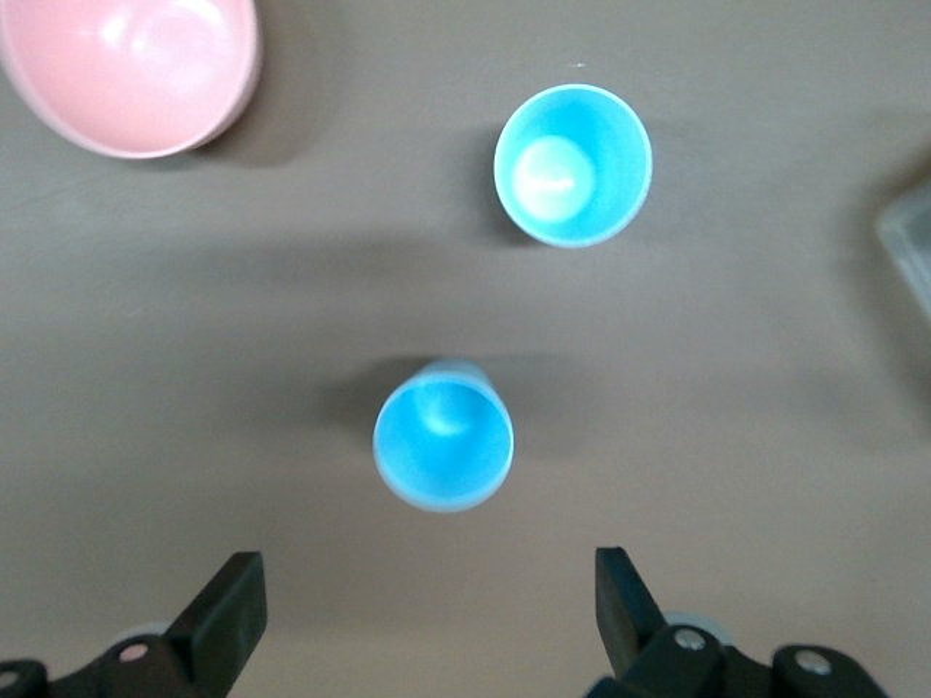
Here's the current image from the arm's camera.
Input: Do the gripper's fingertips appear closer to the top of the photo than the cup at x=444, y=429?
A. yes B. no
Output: B.
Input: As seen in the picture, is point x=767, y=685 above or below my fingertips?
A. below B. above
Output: A.
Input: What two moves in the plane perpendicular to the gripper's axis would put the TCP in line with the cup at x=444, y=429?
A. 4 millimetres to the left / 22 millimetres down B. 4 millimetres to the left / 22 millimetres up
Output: A.
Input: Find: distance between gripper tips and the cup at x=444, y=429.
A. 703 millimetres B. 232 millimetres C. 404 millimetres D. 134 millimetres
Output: B.
